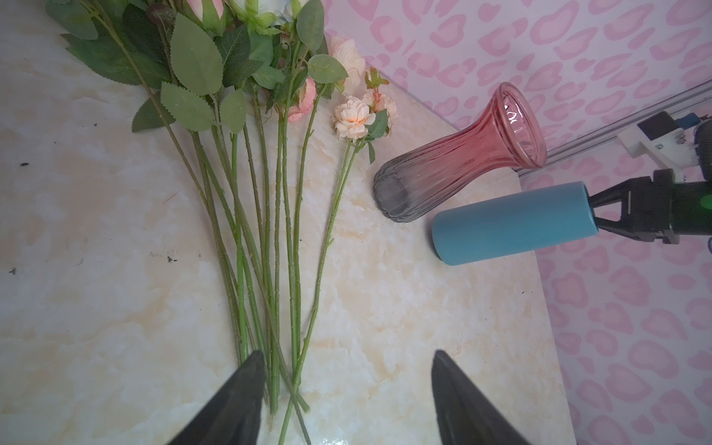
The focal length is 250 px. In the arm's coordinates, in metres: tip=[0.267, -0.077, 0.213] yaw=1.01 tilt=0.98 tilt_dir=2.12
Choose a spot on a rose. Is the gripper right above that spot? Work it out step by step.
Rose: pixel (354, 116)
Going straight down, the gripper lands at: (230, 342)
Error right in the image ≈ 0.123 m
Error up in the image ≈ 0.295 m
Image right, in the arm's axes = (cos(yaw), sin(yaw)) = (cos(1.01), sin(1.01)) = (0.532, 0.847)
Image up, in the arm's axes = (-sin(yaw), cos(yaw)) = (-0.847, 0.532)
Move = error right × image right + error up × image up = 0.123 × (0.532, 0.847) + 0.295 × (-0.847, 0.532) = (-0.184, 0.261) m
Goal = tip + move = (0.267, -0.077) + (-0.184, 0.261) = (0.083, 0.184) m
Length of the move = √((-0.184)² + 0.261²) = 0.319 m
Lined up (within 0.02 m)? 0.319 ≥ 0.02, so no
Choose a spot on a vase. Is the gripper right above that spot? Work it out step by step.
Vase: pixel (428, 173)
Going straight down, the gripper lands at: (230, 342)
Error right in the image ≈ 0.202 m
Error up in the image ≈ 0.194 m
Image right, in the arm's axes = (cos(yaw), sin(yaw)) = (cos(1.01), sin(1.01)) = (0.532, 0.847)
Image up, in the arm's axes = (-sin(yaw), cos(yaw)) = (-0.847, 0.532)
Move = error right × image right + error up × image up = 0.202 × (0.532, 0.847) + 0.194 × (-0.847, 0.532) = (-0.057, 0.274) m
Goal = tip + move = (0.267, -0.077) + (-0.057, 0.274) = (0.210, 0.197) m
Length of the move = √((-0.057)² + 0.274²) = 0.280 m
Lined up (within 0.02 m)? 0.280 ≥ 0.02, so no
